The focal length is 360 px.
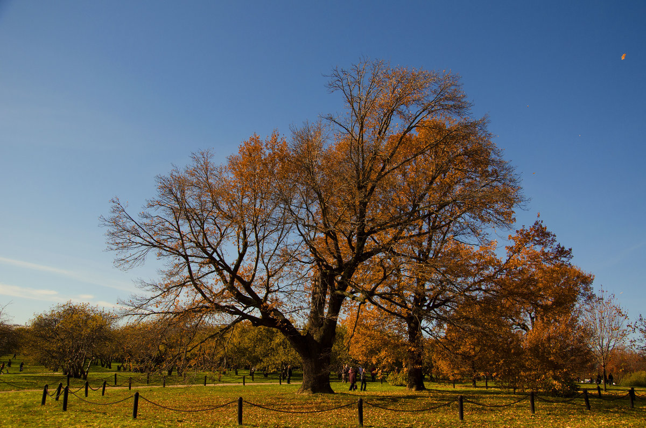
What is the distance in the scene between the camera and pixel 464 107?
53.2 ft

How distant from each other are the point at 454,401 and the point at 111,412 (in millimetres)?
13735

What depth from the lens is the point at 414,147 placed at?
18.6 metres

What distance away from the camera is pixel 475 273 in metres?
16.1

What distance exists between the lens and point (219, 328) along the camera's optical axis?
16.2 m

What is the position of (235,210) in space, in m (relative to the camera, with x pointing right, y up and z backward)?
(-3.79, 0.14, -15.66)

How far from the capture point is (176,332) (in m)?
14.9

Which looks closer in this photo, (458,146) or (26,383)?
(458,146)

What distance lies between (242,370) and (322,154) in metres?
60.2

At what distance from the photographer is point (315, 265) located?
54.1 feet

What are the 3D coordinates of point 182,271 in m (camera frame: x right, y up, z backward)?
(-6.08, -2.46, -15.62)

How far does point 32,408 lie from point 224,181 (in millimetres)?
11268

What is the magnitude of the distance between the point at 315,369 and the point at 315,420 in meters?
5.30

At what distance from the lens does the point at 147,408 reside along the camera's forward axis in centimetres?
1412

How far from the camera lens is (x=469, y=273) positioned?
1509 cm

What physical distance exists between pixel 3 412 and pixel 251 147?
43.3 ft

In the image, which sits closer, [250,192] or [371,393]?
[250,192]

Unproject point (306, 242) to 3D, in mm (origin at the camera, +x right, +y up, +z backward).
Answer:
(-724, -1219, -15453)

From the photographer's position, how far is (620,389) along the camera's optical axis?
30578mm

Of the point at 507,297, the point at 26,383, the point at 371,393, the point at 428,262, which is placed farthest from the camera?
the point at 26,383

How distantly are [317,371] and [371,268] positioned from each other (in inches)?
222

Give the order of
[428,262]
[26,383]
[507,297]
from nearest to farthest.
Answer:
[428,262]
[507,297]
[26,383]
